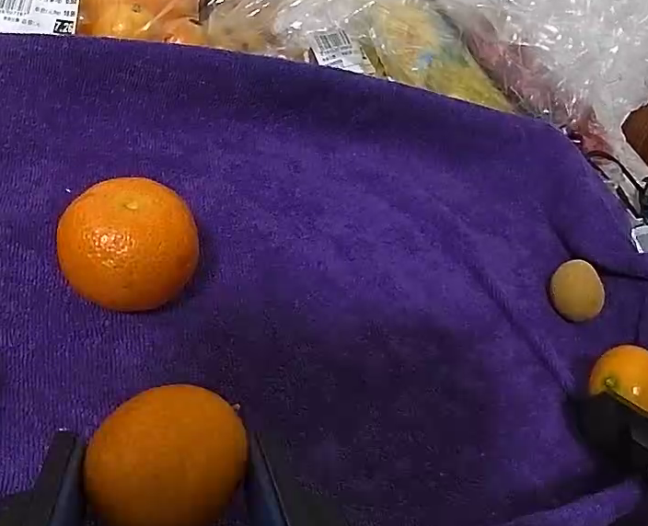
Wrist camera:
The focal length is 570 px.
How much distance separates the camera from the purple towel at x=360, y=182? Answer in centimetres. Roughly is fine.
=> 25
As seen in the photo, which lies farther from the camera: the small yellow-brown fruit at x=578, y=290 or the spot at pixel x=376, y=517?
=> small yellow-brown fruit at x=578, y=290
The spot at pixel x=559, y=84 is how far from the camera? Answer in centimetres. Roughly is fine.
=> 32
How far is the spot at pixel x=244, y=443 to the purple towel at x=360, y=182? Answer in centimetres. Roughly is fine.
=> 17
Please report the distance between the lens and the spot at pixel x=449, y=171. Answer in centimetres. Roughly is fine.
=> 29
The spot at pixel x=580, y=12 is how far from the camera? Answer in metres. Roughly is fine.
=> 0.29
